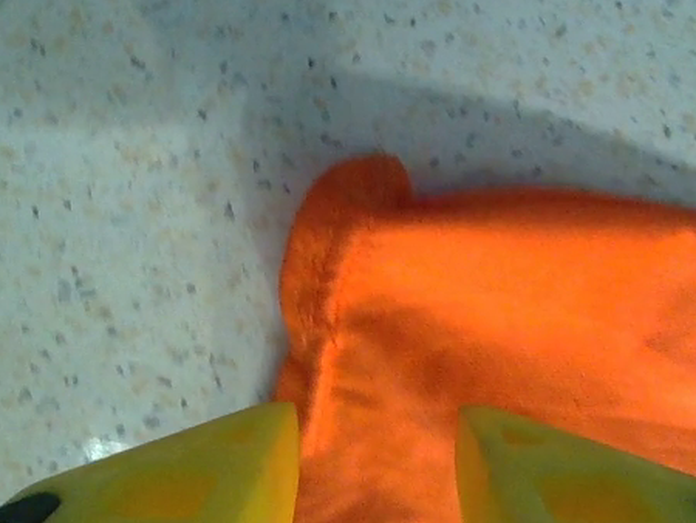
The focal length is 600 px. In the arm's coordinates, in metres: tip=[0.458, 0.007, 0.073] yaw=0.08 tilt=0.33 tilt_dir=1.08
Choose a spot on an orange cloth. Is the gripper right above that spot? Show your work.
Orange cloth: at (685, 339)
Where the gripper would land: (343, 334)
Offset right in the image ~ 0.091 m
Offset up in the image ~ -0.011 m
Image right, in the arm's axes = (cos(yaw), sin(yaw)) = (cos(0.08), sin(0.08)) = (0.997, 0.080)
Image up, in the arm's axes = (-sin(yaw), cos(yaw)) = (-0.080, 0.997)
Move = offset right * image right + offset up * image up = 0.091 * (0.997, 0.080) + (-0.011) * (-0.080, 0.997) = (0.092, -0.004) m
Goal = tip + move = (0.458, 0.007) + (0.092, -0.004) = (0.550, 0.003) m
Distance to move = sqrt(0.092**2 + (-0.004)**2) = 0.092 m
Lined up (within 0.02 m)? 0.092 >= 0.02, so no
